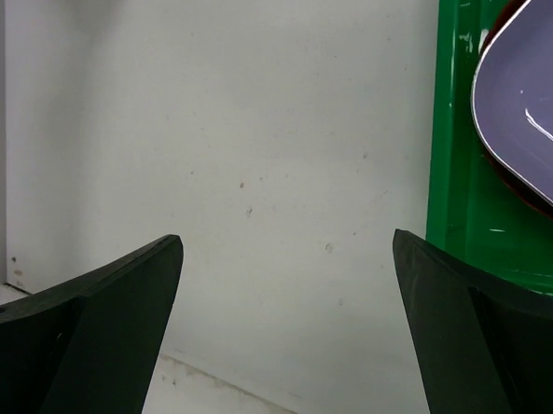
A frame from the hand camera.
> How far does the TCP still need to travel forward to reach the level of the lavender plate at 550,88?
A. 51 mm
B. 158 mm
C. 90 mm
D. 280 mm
C
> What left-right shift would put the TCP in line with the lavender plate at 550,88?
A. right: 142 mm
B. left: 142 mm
A
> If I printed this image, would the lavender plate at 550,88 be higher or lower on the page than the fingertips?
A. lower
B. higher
B
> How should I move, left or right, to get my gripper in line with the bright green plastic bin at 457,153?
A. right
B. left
A
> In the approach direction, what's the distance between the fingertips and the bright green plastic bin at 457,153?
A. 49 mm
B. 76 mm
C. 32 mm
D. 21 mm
B
